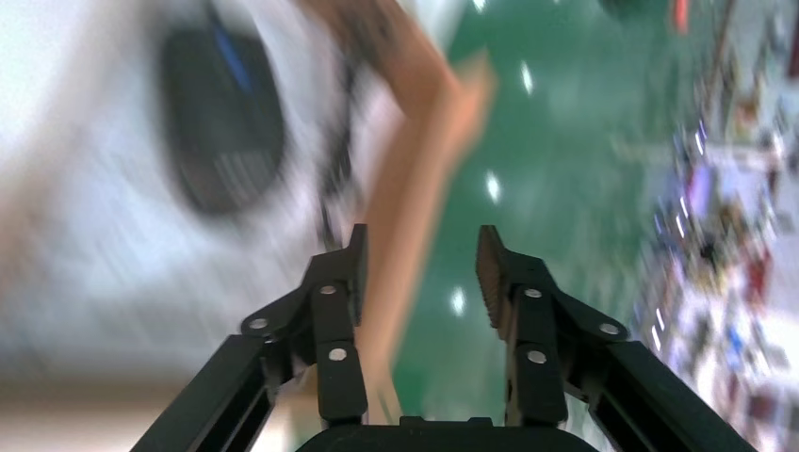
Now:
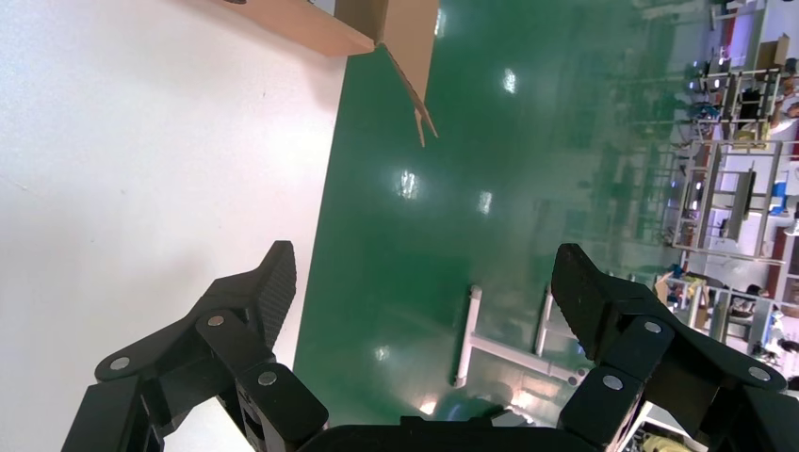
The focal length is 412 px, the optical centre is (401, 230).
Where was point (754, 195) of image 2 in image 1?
[710, 338]
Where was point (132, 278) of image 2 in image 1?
out of view
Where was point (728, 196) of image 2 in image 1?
[687, 335]
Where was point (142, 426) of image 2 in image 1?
on the gripper
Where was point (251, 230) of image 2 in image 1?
out of view
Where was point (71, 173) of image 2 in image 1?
out of view
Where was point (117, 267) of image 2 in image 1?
out of view
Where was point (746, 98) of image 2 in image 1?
[705, 245]
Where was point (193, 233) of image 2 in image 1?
out of view
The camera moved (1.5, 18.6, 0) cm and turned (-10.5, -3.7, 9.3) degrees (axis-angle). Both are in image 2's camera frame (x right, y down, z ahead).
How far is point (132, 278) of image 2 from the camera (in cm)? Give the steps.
Match in image 1: out of view, so can't triangulate
Depth ≈ 22.2 cm
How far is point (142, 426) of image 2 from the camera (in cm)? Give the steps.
Match in image 1: it moves with the camera, so can't triangulate
Depth ≈ 7.8 cm
